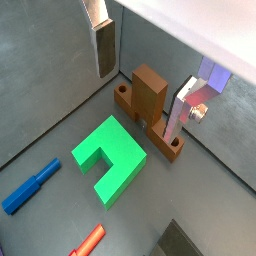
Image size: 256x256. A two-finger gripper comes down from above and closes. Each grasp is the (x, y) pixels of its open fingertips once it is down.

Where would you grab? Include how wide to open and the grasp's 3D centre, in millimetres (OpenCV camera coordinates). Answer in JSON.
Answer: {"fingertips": [[100, 170], [123, 210]], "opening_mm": 72, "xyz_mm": [-25, 82, 282]}

